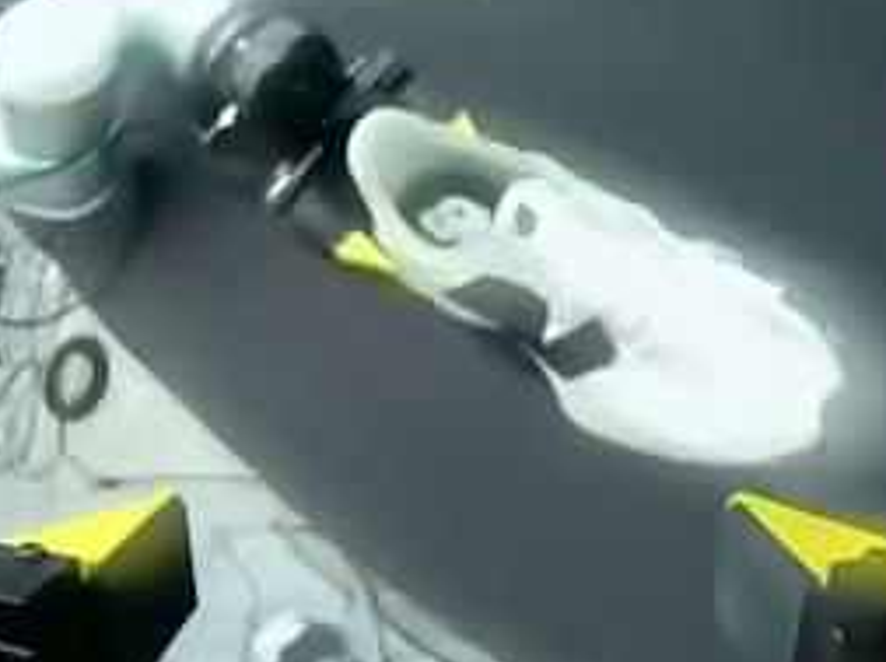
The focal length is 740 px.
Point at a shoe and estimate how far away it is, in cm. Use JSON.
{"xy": [681, 355], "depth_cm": 33.9}
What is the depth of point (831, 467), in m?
0.357
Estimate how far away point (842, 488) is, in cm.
35.0
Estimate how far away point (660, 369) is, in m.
0.345
